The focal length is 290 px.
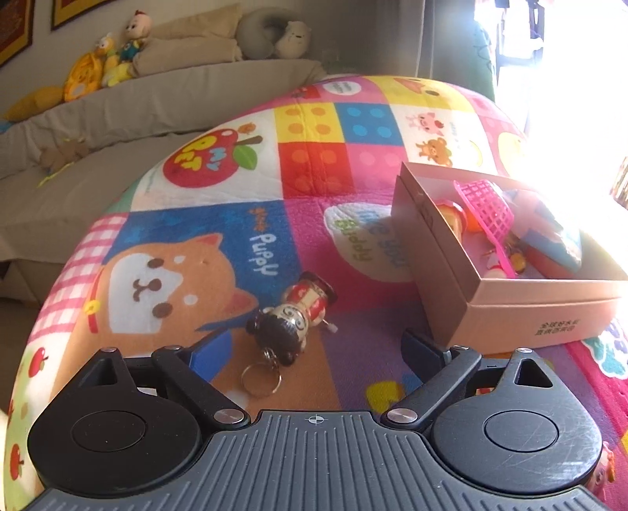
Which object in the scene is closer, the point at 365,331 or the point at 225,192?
the point at 365,331

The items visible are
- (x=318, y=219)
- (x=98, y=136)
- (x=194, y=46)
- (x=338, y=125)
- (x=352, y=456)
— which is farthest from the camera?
(x=98, y=136)

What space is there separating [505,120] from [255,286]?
640mm

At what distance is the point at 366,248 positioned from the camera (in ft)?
0.928

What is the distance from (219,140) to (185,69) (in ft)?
2.814

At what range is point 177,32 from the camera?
0.871 meters

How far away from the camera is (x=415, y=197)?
24.5 centimetres

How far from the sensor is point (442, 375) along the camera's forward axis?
0.246 ft

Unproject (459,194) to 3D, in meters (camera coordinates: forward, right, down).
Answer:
(0.230, 0.126, -0.056)

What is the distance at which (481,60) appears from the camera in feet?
3.469

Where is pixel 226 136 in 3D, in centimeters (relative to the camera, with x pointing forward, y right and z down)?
(39.4, -13.1, -18.1)

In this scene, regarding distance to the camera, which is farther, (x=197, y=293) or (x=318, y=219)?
(x=318, y=219)

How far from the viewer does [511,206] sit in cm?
25.2

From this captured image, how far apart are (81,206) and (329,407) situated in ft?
2.510

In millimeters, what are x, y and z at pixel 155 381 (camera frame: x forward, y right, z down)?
(77, -51, 39)

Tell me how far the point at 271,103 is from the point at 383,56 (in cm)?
64.8

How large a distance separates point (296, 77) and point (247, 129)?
2.476 ft

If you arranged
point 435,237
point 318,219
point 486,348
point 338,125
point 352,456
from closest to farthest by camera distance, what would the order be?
1. point 352,456
2. point 486,348
3. point 435,237
4. point 318,219
5. point 338,125

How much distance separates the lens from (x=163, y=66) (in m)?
0.884

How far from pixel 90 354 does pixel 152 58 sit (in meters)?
1.244

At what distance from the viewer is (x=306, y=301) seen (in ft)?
0.605

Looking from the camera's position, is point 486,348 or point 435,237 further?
point 435,237

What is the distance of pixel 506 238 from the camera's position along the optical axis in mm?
225
